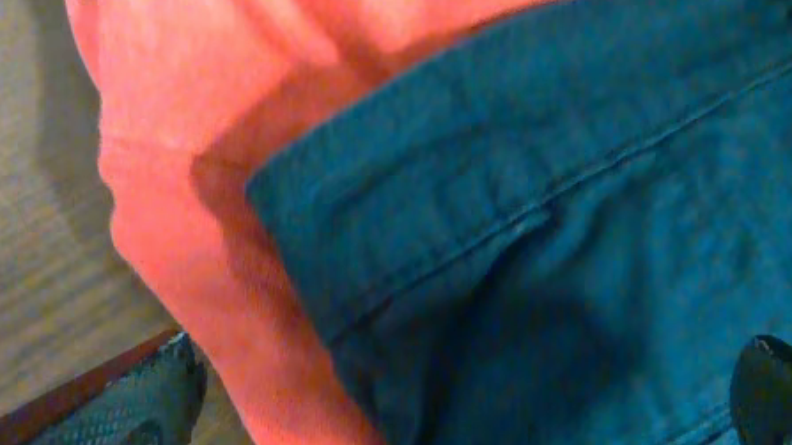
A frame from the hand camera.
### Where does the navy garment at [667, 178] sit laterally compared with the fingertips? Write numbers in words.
right by five centimetres

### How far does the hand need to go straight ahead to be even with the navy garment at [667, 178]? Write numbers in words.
four centimetres

